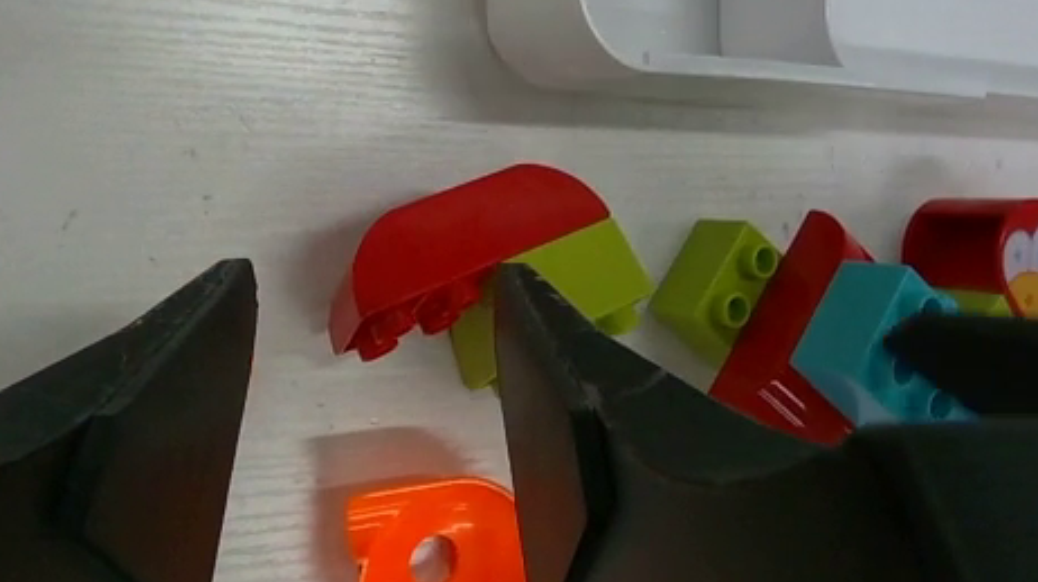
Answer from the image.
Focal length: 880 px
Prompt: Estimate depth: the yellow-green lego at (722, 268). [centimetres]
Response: Measured from the camera, the yellow-green lego at (722, 268) is 23.2 centimetres away.

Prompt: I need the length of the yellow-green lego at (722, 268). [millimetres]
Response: The maximum extent of the yellow-green lego at (722, 268) is roughly 36 millimetres.

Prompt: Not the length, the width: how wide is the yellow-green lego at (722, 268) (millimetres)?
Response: The physical width of the yellow-green lego at (722, 268) comes out to 25 millimetres.

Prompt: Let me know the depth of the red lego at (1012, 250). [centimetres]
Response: Along the camera's viewing axis, the red lego at (1012, 250) is 26.1 centimetres out.

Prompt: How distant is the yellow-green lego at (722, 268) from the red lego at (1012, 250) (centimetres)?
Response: A string stretched from the red lego at (1012, 250) to the yellow-green lego at (722, 268) would measure 10.2 centimetres.

